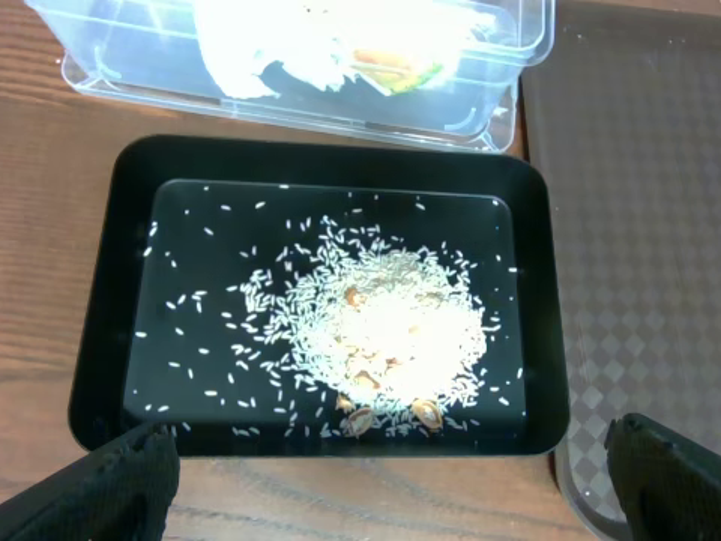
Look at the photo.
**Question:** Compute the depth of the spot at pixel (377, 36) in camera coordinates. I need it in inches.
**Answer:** Roughly 10.6 in.

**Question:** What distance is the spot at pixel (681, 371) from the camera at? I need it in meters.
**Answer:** Roughly 0.319 m.

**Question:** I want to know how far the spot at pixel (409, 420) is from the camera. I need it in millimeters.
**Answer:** Roughly 300 mm.

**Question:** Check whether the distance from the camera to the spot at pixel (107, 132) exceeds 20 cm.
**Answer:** Yes.

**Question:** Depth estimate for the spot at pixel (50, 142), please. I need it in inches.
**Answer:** Roughly 13.5 in.

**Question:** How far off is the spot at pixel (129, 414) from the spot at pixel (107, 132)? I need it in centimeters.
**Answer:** Roughly 19.3 cm.

